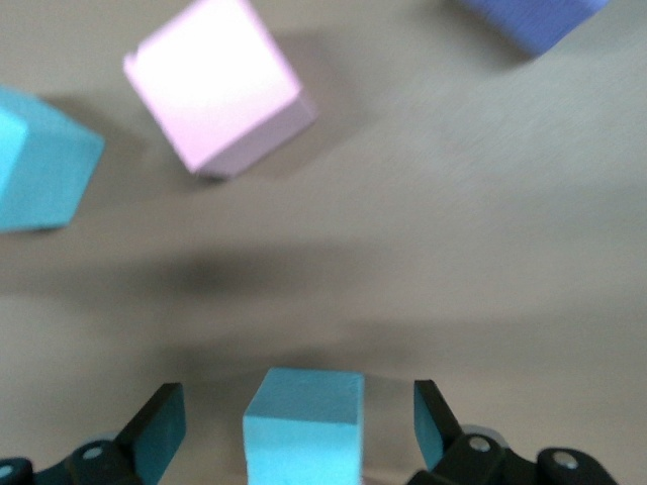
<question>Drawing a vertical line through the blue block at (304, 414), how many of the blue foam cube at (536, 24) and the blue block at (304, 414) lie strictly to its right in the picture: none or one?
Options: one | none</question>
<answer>one</answer>
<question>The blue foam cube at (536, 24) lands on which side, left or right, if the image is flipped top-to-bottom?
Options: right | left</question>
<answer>right</answer>
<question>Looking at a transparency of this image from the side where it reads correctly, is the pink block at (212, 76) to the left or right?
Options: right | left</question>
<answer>left</answer>
